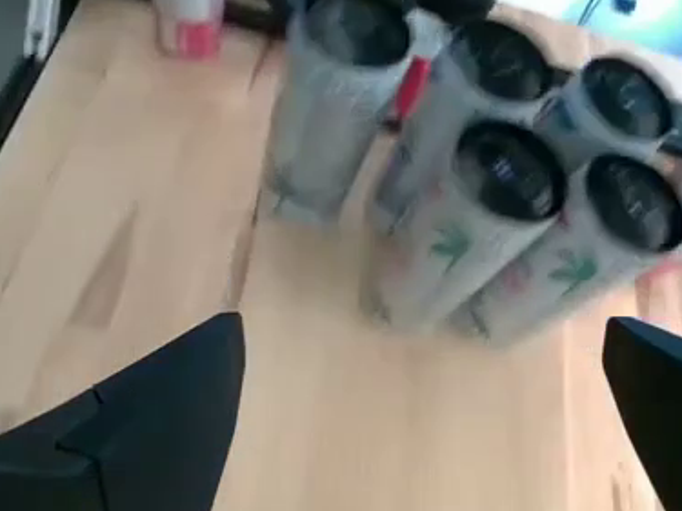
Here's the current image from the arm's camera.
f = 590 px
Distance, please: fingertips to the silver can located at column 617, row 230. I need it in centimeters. About 17.6 cm.
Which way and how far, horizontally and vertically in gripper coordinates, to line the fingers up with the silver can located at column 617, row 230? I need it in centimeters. Right 9.1 cm and down 3.2 cm.
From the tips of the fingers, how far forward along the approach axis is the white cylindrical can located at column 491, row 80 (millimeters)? About 188 mm.
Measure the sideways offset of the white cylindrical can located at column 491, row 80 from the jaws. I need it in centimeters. Right 3.9 cm.
